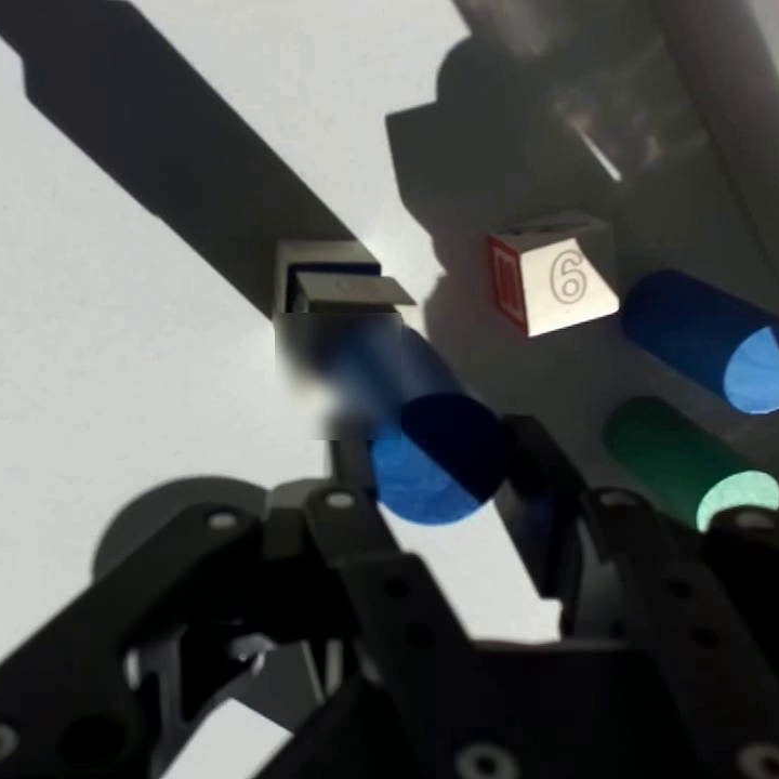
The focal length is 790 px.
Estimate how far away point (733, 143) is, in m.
0.257
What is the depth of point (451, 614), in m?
0.093
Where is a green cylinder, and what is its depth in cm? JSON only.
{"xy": [700, 479], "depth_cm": 25.6}
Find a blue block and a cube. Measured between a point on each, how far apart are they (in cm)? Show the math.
Blue block: at (720, 339), depth ~ 23.9 cm
Cube: at (546, 255), depth ~ 24.4 cm
Offset across the image ~ 5.6 cm
Depth offset = 24.4 - 23.9 = 0.5 cm
Straight-line distance = sqrt(offset across the image**2 + depth offset**2) = sqrt(5.6**2 + 0.5**2) = 5.6 cm
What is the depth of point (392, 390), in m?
0.171
